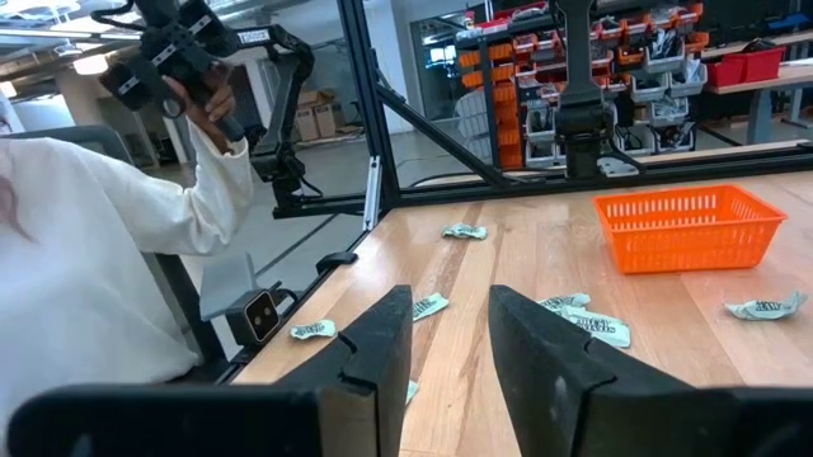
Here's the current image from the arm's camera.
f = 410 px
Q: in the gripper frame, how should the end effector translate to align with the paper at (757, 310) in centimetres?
Right 27.5cm, then down 12.3cm.
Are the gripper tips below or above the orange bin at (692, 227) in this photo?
Below.
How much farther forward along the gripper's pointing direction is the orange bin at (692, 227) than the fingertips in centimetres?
Around 27.0cm.
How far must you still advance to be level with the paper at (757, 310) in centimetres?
Around 19.5cm.
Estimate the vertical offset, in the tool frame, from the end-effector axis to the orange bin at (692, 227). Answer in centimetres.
Down 7.8cm.
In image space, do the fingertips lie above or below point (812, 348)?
Above.
